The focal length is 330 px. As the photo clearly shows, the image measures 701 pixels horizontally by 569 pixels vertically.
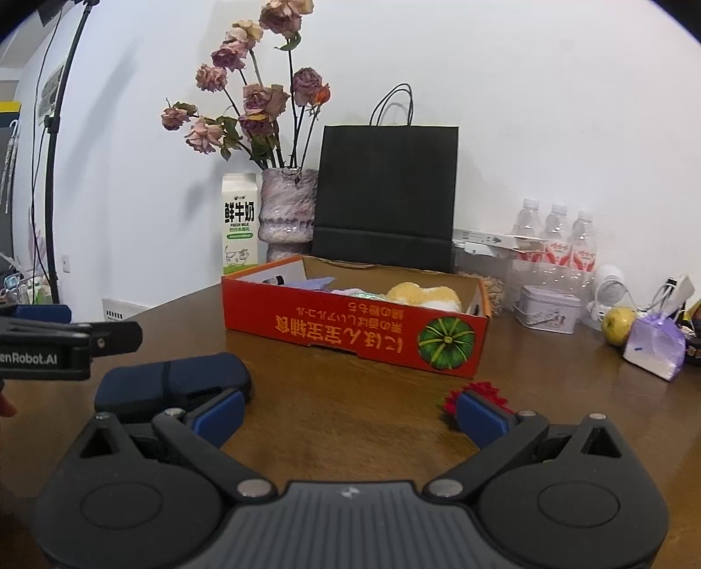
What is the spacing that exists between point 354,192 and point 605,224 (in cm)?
53.3

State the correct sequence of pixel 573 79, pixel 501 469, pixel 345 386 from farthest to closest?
pixel 573 79 > pixel 345 386 > pixel 501 469

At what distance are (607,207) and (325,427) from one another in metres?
0.695

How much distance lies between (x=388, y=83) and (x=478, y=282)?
1.533 feet

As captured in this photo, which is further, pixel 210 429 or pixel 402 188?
pixel 402 188

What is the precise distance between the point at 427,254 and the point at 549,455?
494mm

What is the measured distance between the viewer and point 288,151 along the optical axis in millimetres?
666

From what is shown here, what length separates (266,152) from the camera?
1.896 ft

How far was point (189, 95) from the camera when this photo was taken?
69.6 centimetres

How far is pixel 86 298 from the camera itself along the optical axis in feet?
3.530

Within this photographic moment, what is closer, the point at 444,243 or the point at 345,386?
the point at 345,386

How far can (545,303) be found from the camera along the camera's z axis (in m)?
0.482

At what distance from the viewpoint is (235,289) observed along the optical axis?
1.297ft

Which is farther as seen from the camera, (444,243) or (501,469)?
(444,243)

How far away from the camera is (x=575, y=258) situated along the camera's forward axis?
20.36 inches

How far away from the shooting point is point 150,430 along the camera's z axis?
7.6cm

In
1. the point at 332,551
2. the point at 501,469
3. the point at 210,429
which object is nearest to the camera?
the point at 332,551

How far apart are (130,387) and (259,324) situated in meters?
0.199

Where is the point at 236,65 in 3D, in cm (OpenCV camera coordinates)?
(-20.3, -44.2, 42.1)

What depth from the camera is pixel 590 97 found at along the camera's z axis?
1.421ft

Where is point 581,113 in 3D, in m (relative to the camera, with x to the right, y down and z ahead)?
(0.484, -0.428, 0.456)

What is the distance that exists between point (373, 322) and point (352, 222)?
287 mm

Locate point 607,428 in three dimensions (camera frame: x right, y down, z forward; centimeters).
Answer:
(7.3, 3.2, 6.8)
